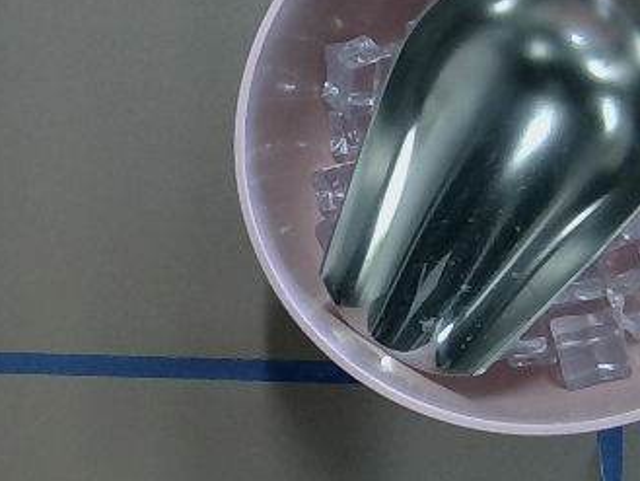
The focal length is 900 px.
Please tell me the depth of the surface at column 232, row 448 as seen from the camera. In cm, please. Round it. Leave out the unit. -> 40
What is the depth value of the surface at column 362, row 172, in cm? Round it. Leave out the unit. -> 33
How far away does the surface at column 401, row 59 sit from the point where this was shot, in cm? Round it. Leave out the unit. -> 32
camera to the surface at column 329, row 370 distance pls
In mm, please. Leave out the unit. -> 399
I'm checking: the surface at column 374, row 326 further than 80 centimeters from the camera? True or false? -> false
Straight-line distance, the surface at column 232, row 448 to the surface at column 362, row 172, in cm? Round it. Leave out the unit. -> 15
